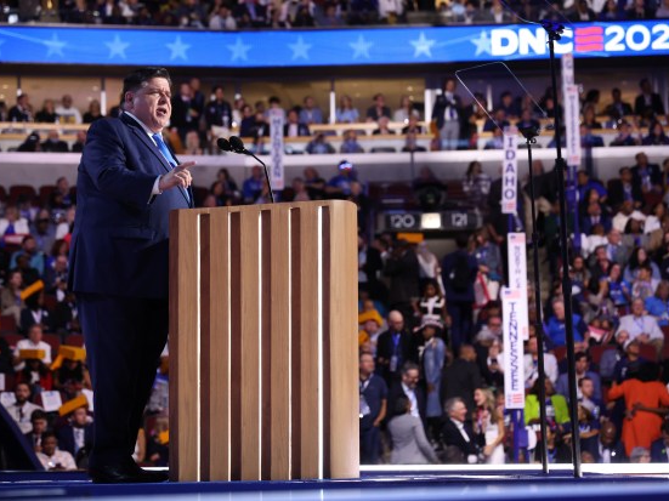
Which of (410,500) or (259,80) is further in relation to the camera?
(259,80)

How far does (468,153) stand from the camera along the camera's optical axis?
1957 centimetres

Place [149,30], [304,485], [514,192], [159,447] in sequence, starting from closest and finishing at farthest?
[304,485], [159,447], [514,192], [149,30]

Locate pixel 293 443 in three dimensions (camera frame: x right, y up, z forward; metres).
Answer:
(-0.14, -0.66, 4.56)

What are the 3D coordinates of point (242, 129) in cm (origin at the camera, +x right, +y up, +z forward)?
(-133, 175, 1930)

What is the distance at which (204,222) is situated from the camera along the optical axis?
479 cm

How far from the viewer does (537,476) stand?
5322 mm

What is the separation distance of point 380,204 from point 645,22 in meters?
5.84

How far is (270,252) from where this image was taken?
4.70 m

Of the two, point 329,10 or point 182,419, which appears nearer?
point 182,419

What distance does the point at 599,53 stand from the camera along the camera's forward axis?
832 inches

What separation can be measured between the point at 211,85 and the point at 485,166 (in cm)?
672

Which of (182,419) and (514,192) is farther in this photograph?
(514,192)

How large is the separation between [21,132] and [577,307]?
31.8 ft

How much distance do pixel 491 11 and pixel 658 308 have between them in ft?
29.6

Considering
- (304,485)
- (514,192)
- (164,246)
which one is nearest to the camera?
(304,485)

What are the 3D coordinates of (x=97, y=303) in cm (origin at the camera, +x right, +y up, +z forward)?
(-88, -20, 499)

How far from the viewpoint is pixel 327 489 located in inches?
155

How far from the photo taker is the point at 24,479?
5.10m

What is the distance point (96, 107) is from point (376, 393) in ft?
34.1

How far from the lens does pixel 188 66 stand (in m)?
21.8

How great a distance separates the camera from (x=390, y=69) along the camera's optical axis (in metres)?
24.0

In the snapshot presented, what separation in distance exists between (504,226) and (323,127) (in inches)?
198
